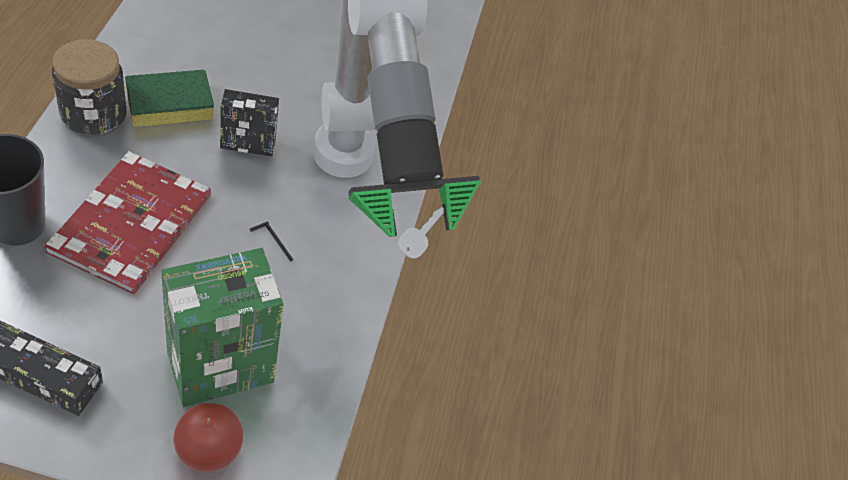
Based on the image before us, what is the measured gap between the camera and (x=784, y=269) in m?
2.40

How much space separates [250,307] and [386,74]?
0.847ft

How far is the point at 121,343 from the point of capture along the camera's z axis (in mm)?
1024

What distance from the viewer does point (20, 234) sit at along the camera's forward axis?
1055mm

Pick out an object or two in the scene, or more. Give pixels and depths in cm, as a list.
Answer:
- book (128, 222): 110.4 cm
- key (417, 237): 87.3 cm

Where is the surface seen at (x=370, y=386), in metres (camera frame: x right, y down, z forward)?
(-0.115, 0.315, 1.982)

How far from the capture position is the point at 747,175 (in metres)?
2.59

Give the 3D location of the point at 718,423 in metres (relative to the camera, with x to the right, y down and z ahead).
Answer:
(0.667, 0.416, 2.090)

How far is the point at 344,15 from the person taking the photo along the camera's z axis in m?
1.07

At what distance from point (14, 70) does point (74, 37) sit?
0.609 feet

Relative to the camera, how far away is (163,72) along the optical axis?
1.28 metres

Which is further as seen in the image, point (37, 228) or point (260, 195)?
point (260, 195)

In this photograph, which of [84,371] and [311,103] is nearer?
[84,371]

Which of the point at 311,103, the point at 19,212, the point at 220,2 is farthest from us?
the point at 220,2

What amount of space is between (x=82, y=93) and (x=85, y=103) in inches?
0.62

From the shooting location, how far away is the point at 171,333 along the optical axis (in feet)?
3.07

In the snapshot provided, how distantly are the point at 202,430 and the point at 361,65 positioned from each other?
1.525 ft

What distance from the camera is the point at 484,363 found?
2069mm
